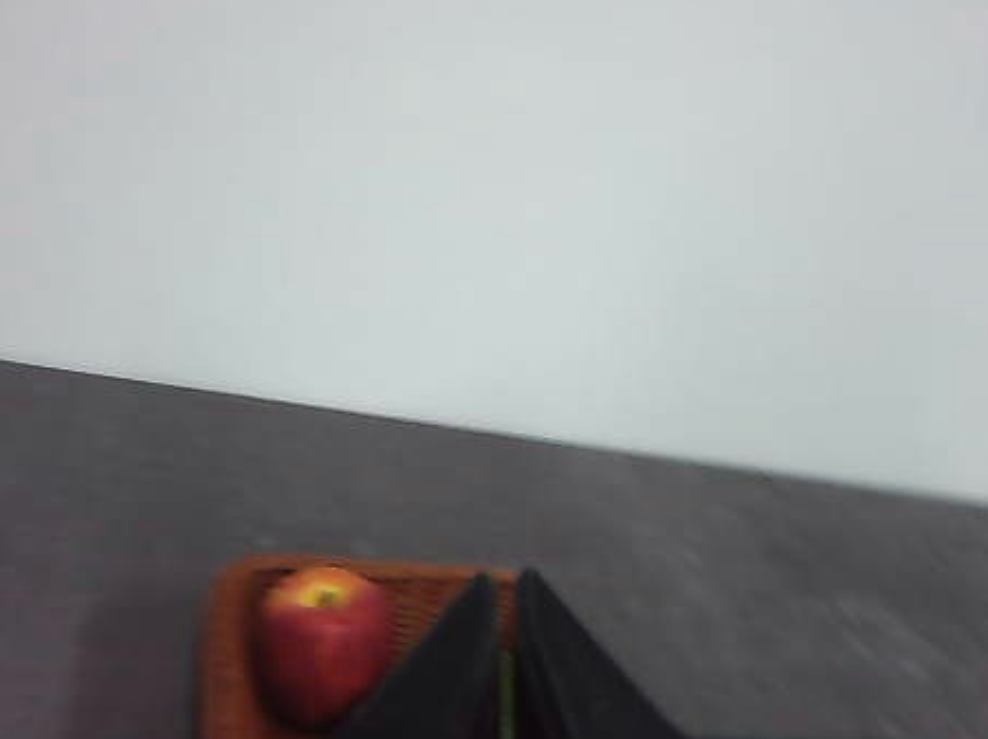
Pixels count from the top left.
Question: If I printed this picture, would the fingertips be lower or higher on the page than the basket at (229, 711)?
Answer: higher

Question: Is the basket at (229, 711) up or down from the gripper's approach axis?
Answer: down

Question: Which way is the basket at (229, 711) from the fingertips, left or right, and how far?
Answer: 12.2 centimeters left

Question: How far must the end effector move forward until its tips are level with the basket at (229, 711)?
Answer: approx. 25.1 centimeters

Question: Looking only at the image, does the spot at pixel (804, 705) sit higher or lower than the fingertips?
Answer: lower

